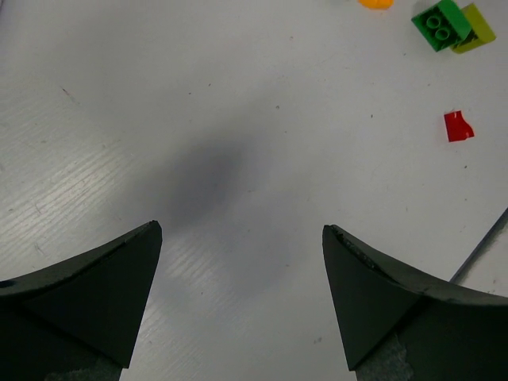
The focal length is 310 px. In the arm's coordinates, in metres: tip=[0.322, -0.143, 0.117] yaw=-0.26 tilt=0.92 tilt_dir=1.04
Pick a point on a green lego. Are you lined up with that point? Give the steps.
Green lego: pixel (443, 24)
Spot straight below the gripper: (201, 212)
Error right in the image ≈ 0.239 m
Error up in the image ≈ 0.189 m
Image right, in the arm's axes = (cos(yaw), sin(yaw)) = (cos(-0.26), sin(-0.26)) = (0.966, -0.257)
Image up, in the arm's axes = (-sin(yaw), cos(yaw)) = (0.257, 0.966)
Move = error right × image right + error up × image up = 0.239 × (0.966, -0.257) + 0.189 × (0.257, 0.966) = (0.279, 0.121) m
Target = tip + move = (0.322, -0.143) + (0.279, 0.121) = (0.601, -0.022) m
Distance to move = √(0.279² + 0.121²) = 0.304 m
Lined up (within 0.02 m)? 0.304 ≥ 0.02, so no
